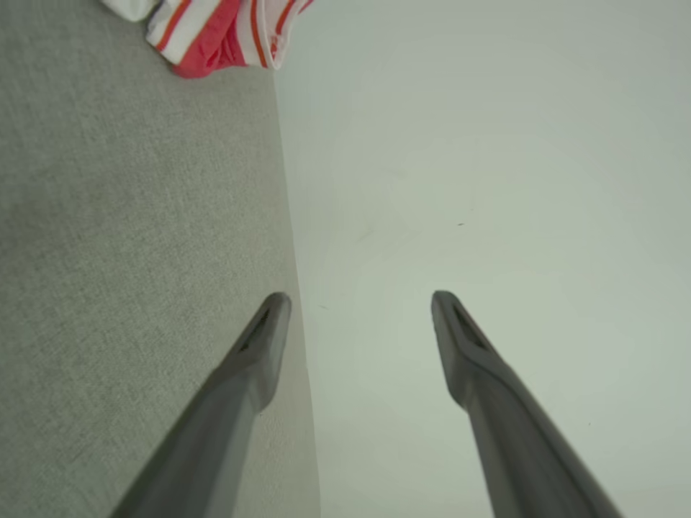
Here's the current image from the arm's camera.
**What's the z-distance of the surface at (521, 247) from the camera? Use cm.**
61.6 cm.

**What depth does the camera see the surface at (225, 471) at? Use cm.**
6.2 cm.

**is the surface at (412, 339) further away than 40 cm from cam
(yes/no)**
Yes.

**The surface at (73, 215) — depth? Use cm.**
12.6 cm.

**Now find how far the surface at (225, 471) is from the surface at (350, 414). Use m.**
0.828 m.

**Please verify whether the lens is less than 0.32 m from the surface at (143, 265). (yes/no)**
Yes.

